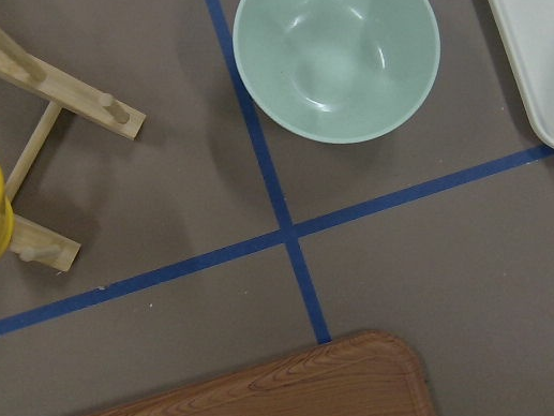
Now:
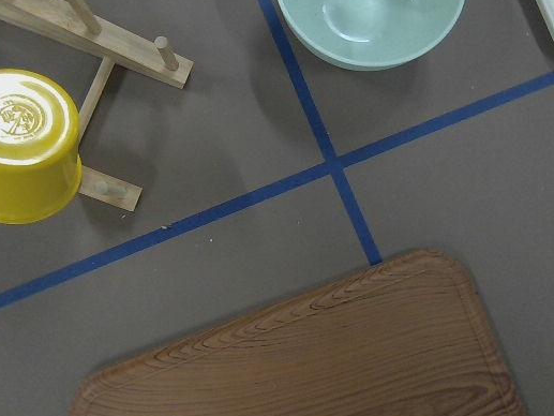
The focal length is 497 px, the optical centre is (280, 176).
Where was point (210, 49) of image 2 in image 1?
[167, 100]
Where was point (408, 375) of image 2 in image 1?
out of view
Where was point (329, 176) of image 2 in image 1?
[283, 245]
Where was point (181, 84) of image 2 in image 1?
[131, 136]
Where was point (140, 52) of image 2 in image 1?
[88, 102]
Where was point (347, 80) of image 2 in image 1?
[310, 144]
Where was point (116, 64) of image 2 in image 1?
[63, 109]
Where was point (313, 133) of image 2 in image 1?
[269, 198]
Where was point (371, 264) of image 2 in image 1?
[318, 342]
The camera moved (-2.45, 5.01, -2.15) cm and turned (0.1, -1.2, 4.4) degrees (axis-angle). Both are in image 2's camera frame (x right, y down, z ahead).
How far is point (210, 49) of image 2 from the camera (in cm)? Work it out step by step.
In image 1: (167, 100)
Lens distortion: small
Corrected for the turn = (167, 100) rotated by (-0.1, 1.2, -4.4) degrees = (172, 110)
Disparity in y = 110 − 49 = 61 px
Pixels from centre = 110 − 176 = -66 px
Depth = (focal length × move down − pixels from centre × move ahead) ÷ disparity = (497 × 5.01 − (-66) × (-2.15)) ÷ 61 = (2489.97 − 141.9) ÷ 61 = 2348.07 ÷ 61 = 38.5 cm
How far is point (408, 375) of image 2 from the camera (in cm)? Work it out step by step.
In image 1: out of view, so can't triangulate
Estimated depth ≈ 35.1 cm
